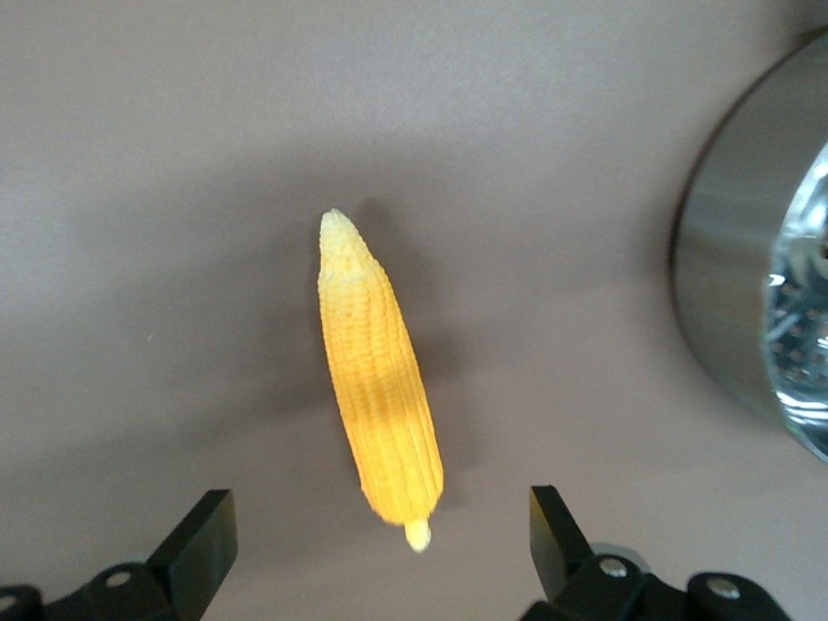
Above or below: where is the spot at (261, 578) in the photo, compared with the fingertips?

below

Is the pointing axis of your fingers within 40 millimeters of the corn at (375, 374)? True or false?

true

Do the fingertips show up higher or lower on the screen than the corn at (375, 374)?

lower

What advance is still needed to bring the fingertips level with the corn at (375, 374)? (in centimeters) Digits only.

10

